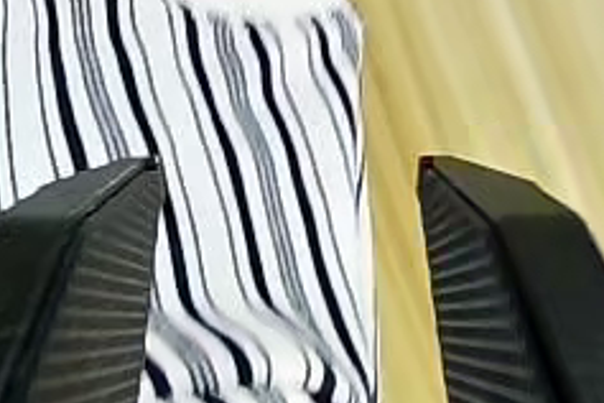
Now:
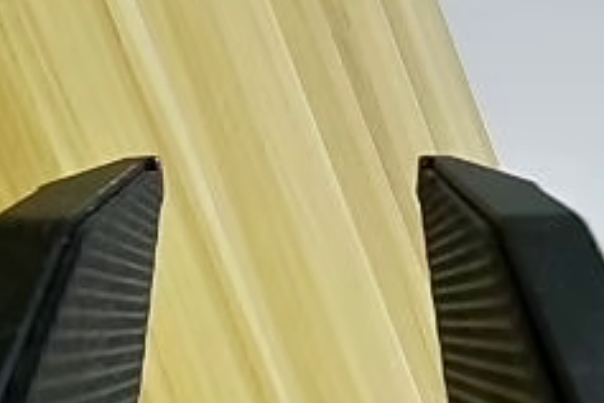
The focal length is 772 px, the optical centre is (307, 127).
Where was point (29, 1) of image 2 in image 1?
hidden
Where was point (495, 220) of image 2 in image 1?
on the gripper
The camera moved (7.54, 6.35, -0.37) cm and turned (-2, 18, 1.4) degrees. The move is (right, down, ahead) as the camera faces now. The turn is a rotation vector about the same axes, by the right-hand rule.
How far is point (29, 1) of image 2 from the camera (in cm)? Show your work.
Same point in image 1: hidden, so can't triangulate
Depth by eye ≈ 25.3 cm
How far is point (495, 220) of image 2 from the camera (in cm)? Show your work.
Same point in image 1: it moves with the camera, so can't triangulate
Depth by eye ≈ 7.2 cm
